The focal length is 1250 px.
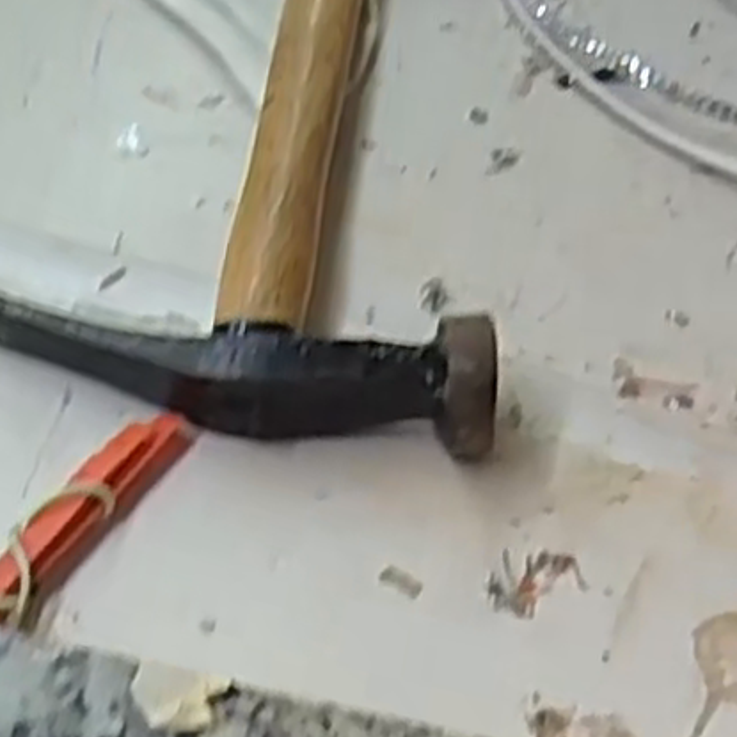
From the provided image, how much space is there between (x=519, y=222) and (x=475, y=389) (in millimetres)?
104

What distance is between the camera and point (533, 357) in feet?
1.170

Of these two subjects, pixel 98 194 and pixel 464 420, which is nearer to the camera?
pixel 464 420

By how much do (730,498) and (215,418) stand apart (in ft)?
0.441

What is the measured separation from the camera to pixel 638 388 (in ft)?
1.161

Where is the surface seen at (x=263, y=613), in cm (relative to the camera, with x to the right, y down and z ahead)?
(-2.5, 5.8, 29.3)

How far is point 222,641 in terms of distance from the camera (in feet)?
0.940

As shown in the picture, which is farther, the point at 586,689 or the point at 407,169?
the point at 407,169

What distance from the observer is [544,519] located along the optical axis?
318 mm

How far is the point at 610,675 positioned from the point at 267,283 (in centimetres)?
13.2

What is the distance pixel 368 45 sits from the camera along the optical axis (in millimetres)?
446

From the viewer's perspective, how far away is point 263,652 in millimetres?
286

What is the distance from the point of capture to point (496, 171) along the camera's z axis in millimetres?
412

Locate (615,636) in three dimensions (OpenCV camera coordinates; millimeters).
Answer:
(58, 64, 297)

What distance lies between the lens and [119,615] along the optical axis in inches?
11.36

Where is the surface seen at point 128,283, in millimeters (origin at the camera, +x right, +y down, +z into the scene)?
(-70, -25, 362)

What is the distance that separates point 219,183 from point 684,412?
159 millimetres

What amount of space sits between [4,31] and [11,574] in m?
0.232

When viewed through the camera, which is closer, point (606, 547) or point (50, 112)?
point (606, 547)

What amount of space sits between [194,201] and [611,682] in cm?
19.6

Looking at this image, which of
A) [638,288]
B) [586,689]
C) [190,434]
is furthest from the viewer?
[638,288]

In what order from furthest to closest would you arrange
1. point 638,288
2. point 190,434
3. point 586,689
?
point 638,288 > point 190,434 > point 586,689

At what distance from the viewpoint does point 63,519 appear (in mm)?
295
